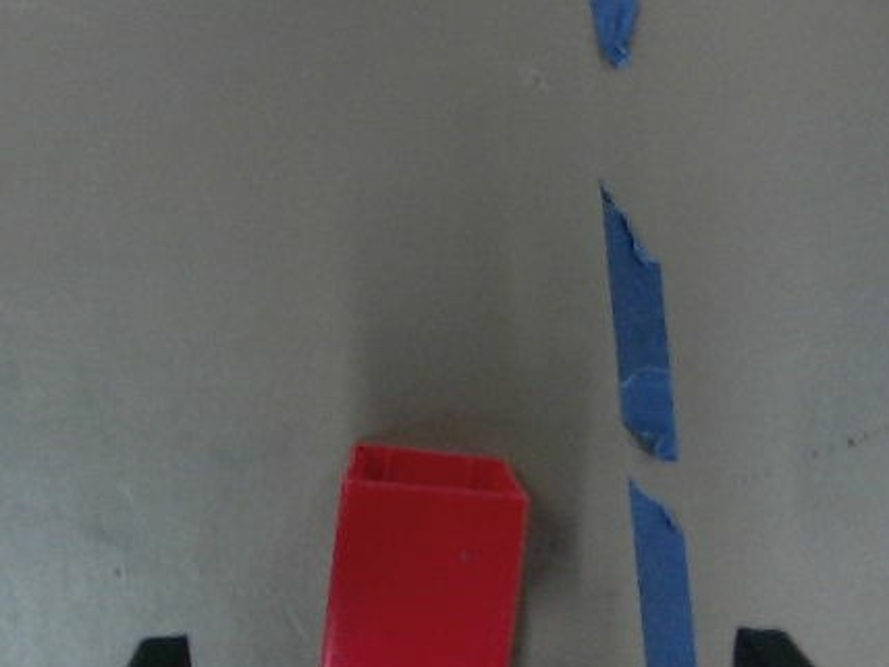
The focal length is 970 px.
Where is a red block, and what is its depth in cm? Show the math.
Location: (430, 526)
Edge pixels: (329, 614), (512, 636)
Apparent span = √((512 - 329)² + (636 - 614)²) = 184 px
Actual span ≈ 3.0 cm
Distance = focal length × actual span / apparent span = 970 × 3.0 / 184 = 15.8 cm
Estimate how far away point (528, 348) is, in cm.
18.9
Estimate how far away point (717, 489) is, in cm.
19.0
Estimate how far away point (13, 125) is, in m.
0.19
